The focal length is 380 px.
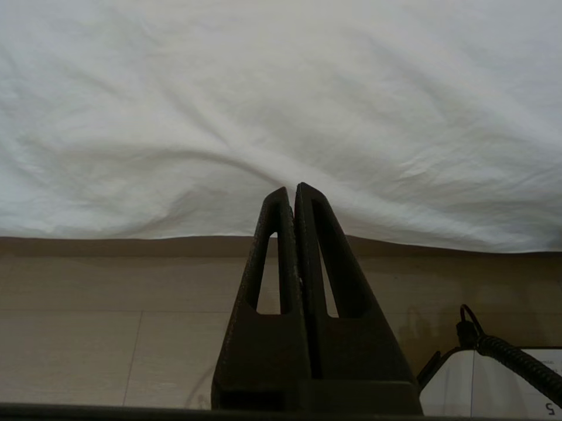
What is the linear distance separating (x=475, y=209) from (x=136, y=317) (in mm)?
660

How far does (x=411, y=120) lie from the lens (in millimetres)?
366

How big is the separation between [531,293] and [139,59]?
849 mm

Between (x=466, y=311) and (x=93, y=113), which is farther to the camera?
(x=466, y=311)

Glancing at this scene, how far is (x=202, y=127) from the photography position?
355mm

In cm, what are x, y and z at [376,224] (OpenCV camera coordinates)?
(10.1, 1.5, 41.4)

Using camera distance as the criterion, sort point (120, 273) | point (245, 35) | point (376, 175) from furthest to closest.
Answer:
1. point (120, 273)
2. point (376, 175)
3. point (245, 35)

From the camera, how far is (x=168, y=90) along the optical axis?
0.355m

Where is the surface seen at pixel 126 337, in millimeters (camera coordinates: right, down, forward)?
(-312, 257, 754)

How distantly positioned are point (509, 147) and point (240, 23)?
0.275m

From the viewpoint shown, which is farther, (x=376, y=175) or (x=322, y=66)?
(x=376, y=175)

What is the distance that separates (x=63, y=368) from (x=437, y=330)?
739mm

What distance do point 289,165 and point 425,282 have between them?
0.572 metres

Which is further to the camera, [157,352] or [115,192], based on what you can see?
[157,352]

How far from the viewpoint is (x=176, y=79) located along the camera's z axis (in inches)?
13.94

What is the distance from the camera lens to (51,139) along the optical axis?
369 mm

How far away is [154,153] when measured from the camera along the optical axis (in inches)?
14.39

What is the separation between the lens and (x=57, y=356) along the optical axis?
28.80 inches

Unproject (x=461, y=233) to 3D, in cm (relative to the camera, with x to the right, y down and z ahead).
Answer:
(19.5, 2.5, 42.7)

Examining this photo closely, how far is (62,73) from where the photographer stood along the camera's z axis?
1.173ft

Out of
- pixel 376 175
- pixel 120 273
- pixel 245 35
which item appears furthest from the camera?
pixel 120 273

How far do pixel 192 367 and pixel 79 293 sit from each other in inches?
12.07

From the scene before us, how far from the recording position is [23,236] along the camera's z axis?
406 millimetres
